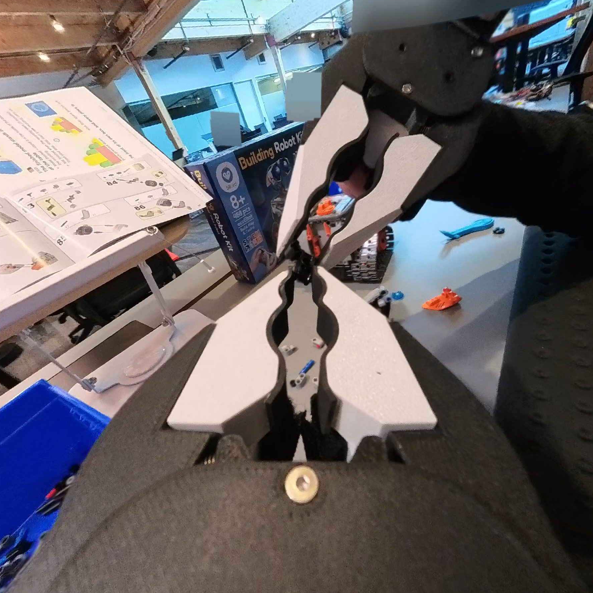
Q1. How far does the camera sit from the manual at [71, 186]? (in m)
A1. ~0.350 m

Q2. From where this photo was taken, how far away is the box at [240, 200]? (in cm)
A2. ~46.7 cm

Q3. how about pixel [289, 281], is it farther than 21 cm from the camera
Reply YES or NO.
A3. NO

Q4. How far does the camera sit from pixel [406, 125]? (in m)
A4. ~0.162 m

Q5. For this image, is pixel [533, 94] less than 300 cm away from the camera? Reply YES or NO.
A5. YES

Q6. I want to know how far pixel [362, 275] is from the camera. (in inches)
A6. ~16.0 in

